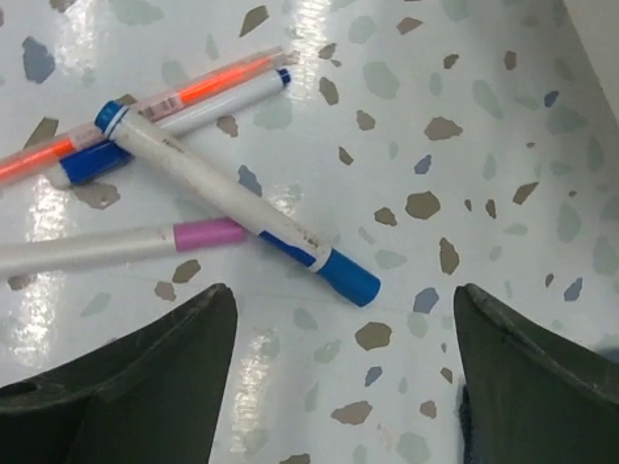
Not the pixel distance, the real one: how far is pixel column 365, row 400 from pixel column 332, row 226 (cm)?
Roughly 9.1 cm.
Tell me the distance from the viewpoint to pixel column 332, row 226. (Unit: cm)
Roughly 25.4 cm.
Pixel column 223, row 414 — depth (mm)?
Roughly 247 mm.
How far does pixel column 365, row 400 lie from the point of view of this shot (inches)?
Roughly 10.3 in.
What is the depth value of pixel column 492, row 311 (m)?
Roughly 0.116 m.
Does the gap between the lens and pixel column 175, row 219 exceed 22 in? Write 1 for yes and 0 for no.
0
